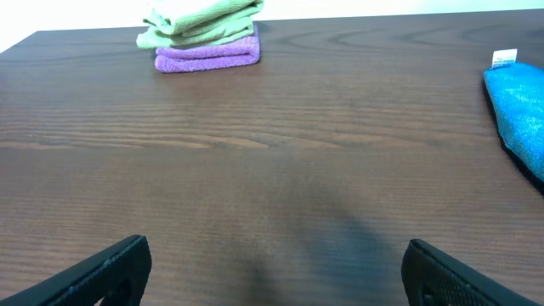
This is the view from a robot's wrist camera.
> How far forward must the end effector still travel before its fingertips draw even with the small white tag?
Close to 309 millimeters.
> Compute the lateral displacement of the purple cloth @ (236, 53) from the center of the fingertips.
Just about 55 millimeters left.
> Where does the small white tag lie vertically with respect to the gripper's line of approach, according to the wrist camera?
Target offset 30 millimeters up.
